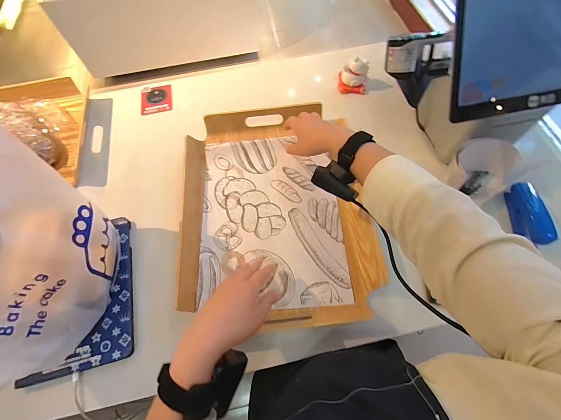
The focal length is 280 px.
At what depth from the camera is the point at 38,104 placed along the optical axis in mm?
635

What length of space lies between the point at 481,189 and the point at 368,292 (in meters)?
0.300

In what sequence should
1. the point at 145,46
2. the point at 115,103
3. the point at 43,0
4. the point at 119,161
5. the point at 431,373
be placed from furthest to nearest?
the point at 145,46 > the point at 43,0 > the point at 115,103 > the point at 119,161 > the point at 431,373

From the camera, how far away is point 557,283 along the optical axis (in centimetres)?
21.1

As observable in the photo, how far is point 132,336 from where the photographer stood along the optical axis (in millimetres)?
437

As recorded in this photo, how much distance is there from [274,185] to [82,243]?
32.7 centimetres

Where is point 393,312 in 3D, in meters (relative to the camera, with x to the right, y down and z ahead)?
(0.175, 0.159, 0.432)

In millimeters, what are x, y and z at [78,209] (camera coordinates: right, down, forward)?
(-298, -1, 409)

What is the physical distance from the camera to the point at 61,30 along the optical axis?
1663 mm

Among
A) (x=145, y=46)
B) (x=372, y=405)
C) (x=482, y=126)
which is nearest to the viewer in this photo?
(x=372, y=405)

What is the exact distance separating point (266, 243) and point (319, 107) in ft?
1.011

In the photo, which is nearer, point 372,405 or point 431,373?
point 372,405

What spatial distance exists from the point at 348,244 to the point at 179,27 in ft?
6.804

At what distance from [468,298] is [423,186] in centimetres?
12.0

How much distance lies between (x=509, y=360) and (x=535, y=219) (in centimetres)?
36.3

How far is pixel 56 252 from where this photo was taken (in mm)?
384

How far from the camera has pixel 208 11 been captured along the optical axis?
1.814 metres

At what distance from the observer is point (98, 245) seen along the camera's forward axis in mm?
428

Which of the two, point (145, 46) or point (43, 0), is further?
point (145, 46)

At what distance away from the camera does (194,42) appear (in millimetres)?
1992

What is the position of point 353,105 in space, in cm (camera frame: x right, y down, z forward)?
(17.2, -24.8, 65.4)

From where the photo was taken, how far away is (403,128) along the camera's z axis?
1.956ft

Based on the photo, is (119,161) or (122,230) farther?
(119,161)
